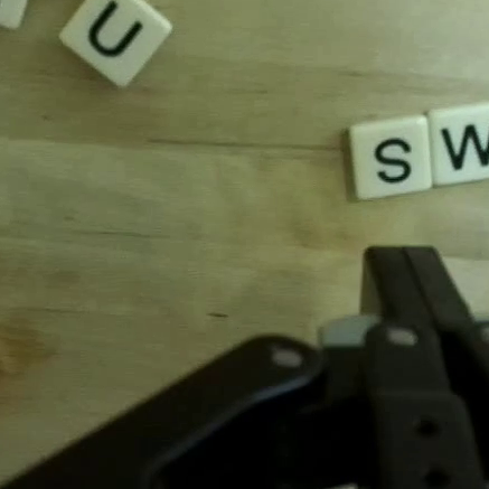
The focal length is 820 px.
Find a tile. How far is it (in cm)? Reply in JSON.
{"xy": [114, 33], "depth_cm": 18.3}
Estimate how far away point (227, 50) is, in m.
0.189
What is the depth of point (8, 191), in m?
0.201
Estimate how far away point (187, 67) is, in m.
0.190
